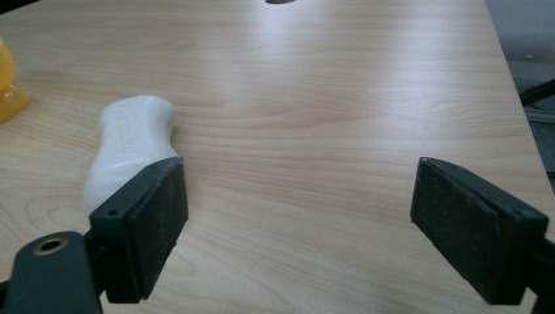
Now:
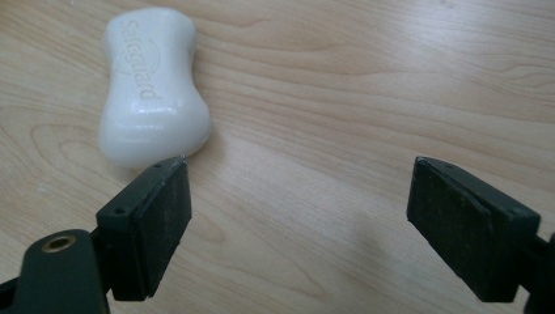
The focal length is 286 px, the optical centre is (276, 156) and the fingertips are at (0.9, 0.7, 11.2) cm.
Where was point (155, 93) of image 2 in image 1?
[134, 148]
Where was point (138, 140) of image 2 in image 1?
[117, 186]
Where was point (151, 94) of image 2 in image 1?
[131, 149]
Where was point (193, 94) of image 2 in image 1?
[168, 149]
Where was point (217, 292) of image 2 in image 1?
out of view
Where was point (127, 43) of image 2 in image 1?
[116, 119]
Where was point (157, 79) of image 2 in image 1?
[138, 138]
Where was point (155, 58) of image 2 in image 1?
[137, 125]
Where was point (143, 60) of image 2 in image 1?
[128, 128]
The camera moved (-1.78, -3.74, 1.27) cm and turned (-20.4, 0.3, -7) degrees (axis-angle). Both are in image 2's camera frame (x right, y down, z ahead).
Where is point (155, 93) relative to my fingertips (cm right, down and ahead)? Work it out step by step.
Match in image 1: (134, 148)
Lens distortion: small
Without the rotation = (134, 148) rotated by (20.4, -0.3, 7) degrees = (128, 21)
Parallax in y = 21 - 93 = -72 px
Pixels from centre = 21 - 156 = -135 px
Depth = (focal length * move down - pixels from centre * move ahead) / parallax = (286 * (-3.74) - (-135) * 1.27) / (-72) = (-1069.64 - (-171.45)) / (-72) = -898.19 / (-72) = 12.5 cm
Right of the camera = (x - centre x) * depth / focal length = (155 - 276) * 12.5 / 286 = -5.3 cm
Down from the camera = (y - centre y) * depth / focal length = (93 - 156) * 12.5 / 286 = -2.8 cm
Offset = (right, down, depth) - fingertips = (-5.3, -2.8, 12.5) - (0.9, 0.7, 11.2) = (-6.2, -3.5, 1.3) cm
Would closing now pinch that exact spot? no
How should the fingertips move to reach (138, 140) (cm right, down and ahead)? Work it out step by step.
Match in image 1: (117, 186)
Lens distortion: small
Without the rotation = (117, 186) rotated by (20.4, -0.3, 7) degrees = (113, 62)
Parallax in y = 62 - 140 = -78 px
Pixels from centre = 62 - 156 = -94 px
Depth = (focal length * move down - pixels from centre * move ahead) / parallax = (286 * (-3.74) - (-94) * 1.27) / (-78) = (-1069.64 - (-119.38)) / (-78) = -950.26 / (-78) = 12.2 cm
Right of the camera = (x - centre x) * depth / focal length = (138 - 276) * 12.2 / 286 = -5.9 cm
Down from the camera = (y - centre y) * depth / focal length = (140 - 156) * 12.2 / 286 = -0.7 cm
Offset = (right, down, depth) - fingertips = (-5.9, -0.7, 12.2) - (0.9, 0.7, 11.2) = (-6.8, -1.4, 1.0) cm
Would closing now pinch that exact spot? no
